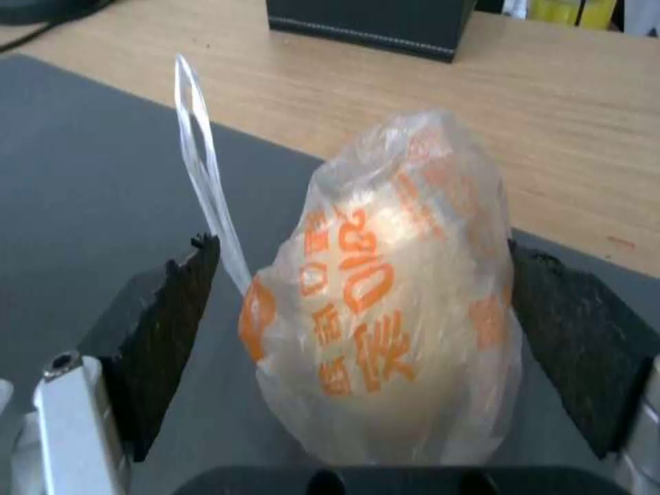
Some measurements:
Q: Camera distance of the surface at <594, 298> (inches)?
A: About 3.4 inches.
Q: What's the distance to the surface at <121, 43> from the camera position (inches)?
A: About 13.3 inches.
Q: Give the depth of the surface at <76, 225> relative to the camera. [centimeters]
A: About 19.6 centimeters.
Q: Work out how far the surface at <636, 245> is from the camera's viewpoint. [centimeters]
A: About 16.6 centimeters.
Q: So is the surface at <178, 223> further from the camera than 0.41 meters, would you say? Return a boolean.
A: False
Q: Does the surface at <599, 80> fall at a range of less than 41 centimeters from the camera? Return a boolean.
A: True
